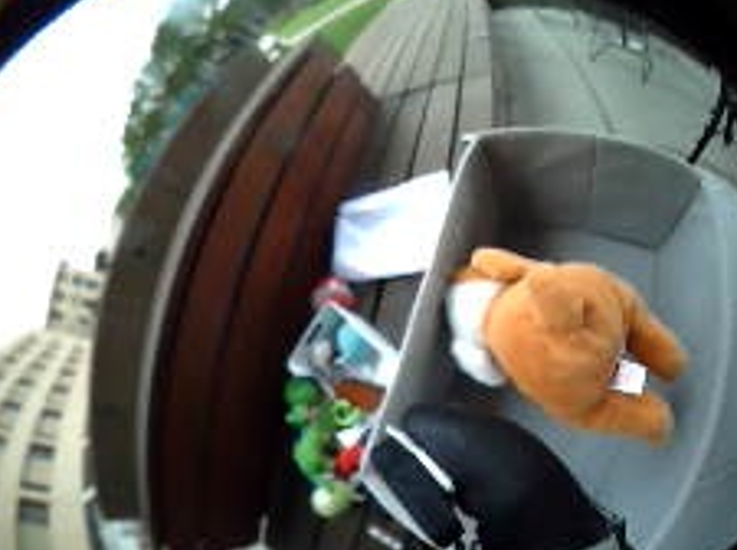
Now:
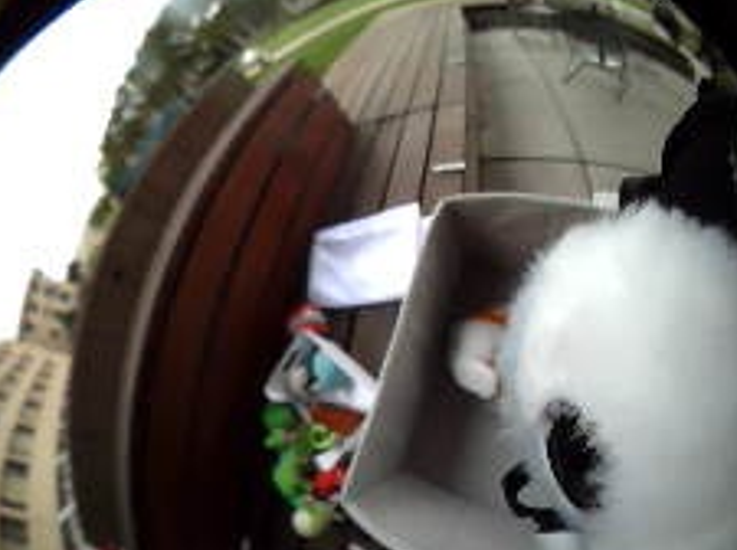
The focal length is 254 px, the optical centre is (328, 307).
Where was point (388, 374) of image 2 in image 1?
[413, 331]
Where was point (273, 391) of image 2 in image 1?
[296, 365]
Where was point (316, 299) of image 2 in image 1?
[342, 272]
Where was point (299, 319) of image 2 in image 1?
[324, 291]
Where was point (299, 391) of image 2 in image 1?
[323, 365]
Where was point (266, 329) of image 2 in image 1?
[291, 303]
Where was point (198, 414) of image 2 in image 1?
[219, 388]
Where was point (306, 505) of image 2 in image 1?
[326, 484]
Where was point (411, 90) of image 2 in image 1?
[434, 63]
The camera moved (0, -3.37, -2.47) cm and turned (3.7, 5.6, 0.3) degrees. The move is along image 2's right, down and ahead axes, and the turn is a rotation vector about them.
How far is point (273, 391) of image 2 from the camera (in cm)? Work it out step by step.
Match in image 1: (296, 365)
Lens distortion: small
Corrected for the turn = (296, 365) rotated by (-3.7, -5.6, -0.3) degrees = (270, 384)
Shift in y = 384 - 391 = -7 px, too small to triangulate
Depth by eye ~ 72.4 cm
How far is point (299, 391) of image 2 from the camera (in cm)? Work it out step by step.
Match in image 1: (323, 365)
Lens distortion: small
Corrected for the turn = (323, 365) rotated by (-3.7, -5.6, -0.3) degrees = (298, 383)
Shift in y = 383 - 391 = -8 px, too small to triangulate
Depth by eye ~ 71.6 cm
